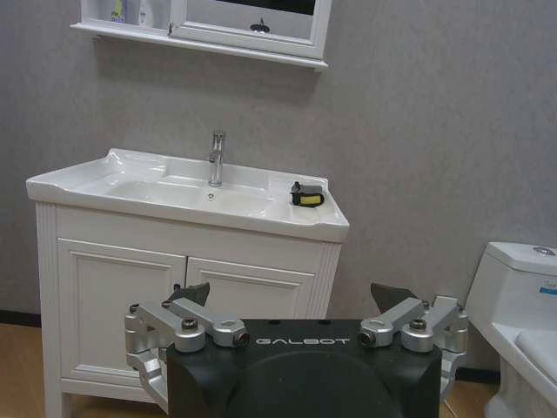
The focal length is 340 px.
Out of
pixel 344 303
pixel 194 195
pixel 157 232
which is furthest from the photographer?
pixel 344 303

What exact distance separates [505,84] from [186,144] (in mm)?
984

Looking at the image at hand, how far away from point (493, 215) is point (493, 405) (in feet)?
2.081

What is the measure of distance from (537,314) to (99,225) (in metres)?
1.247

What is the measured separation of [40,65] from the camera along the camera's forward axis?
1044mm

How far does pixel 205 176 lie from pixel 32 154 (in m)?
0.589

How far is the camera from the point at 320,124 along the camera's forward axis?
1060 mm

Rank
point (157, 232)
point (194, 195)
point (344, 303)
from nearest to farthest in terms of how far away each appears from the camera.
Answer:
point (157, 232) < point (194, 195) < point (344, 303)

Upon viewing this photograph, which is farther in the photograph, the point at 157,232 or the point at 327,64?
the point at 327,64

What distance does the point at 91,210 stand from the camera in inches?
27.61

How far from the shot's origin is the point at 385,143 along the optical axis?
1065 mm

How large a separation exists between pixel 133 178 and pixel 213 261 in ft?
1.418

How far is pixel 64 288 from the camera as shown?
74.6cm

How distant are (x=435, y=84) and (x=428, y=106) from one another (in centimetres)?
6.6

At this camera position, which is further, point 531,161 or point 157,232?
point 531,161

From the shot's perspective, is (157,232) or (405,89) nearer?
(157,232)

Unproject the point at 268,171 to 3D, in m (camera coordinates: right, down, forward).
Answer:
(-0.019, -0.126, 1.090)

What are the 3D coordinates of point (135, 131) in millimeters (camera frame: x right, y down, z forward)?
(-449, -259, 1092)

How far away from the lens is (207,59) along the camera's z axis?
1.021 meters

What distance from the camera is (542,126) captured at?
1024 millimetres

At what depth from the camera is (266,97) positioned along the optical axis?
3.429 ft

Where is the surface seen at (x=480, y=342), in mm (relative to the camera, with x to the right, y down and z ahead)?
(759, 483, 1240)

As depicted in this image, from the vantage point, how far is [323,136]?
107.0 cm
